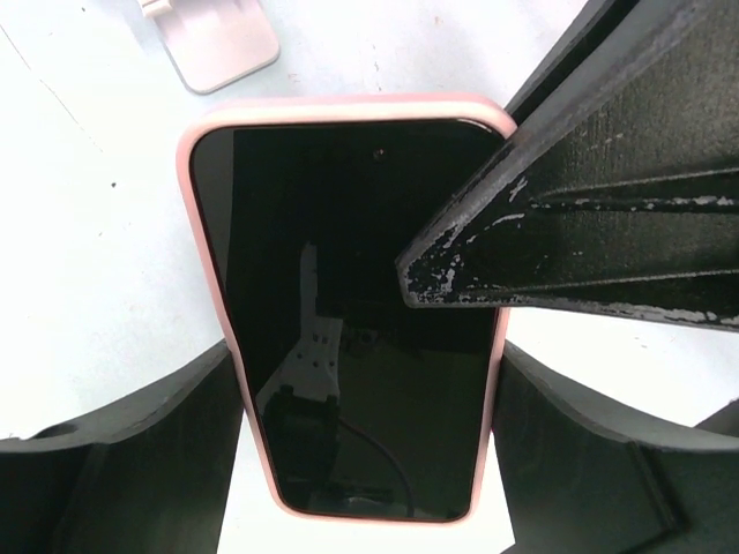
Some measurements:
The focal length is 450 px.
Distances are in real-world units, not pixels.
[INFO] distance between the spot at (650,403) and the spot at (491,469): 11.6 centimetres
[INFO] the spot at (262,158)–the spot at (244,206) distance: 1.2 centimetres
[INFO] camera-nearest of the spot at (337,528) and the spot at (262,158): the spot at (262,158)
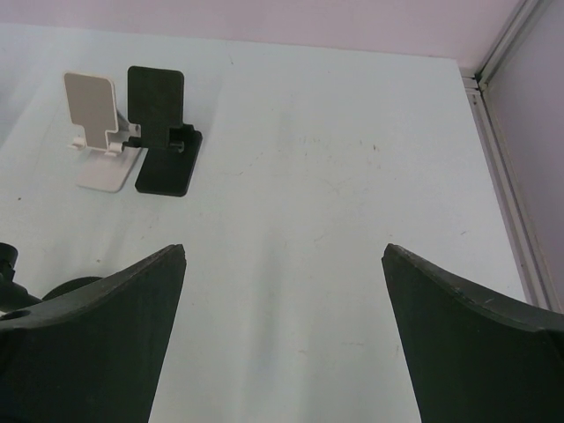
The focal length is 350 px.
[INFO] distance between the spot at (448,127) and the spot at (538,122): 12.5 centimetres
[INFO] the spot at (441,354)–the spot at (258,112) distance: 49.6 centimetres
[INFO] camera-nearest of the spot at (419,149) and the spot at (482,386): the spot at (482,386)
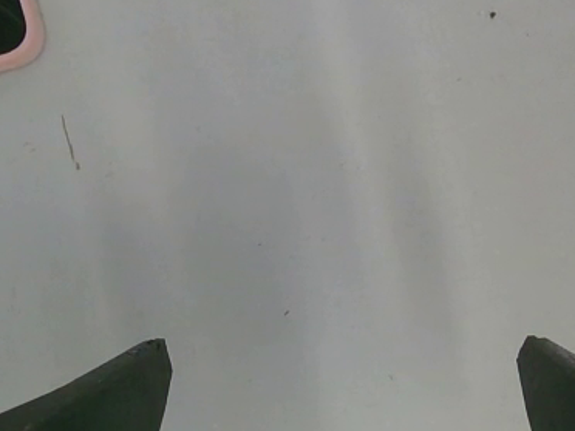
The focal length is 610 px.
[INFO] distance between the spot at (258,124) and the spot at (260,192): 3.0 centimetres
[INFO] the spot at (439,81)–the spot at (42,371) distance: 22.2 centimetres
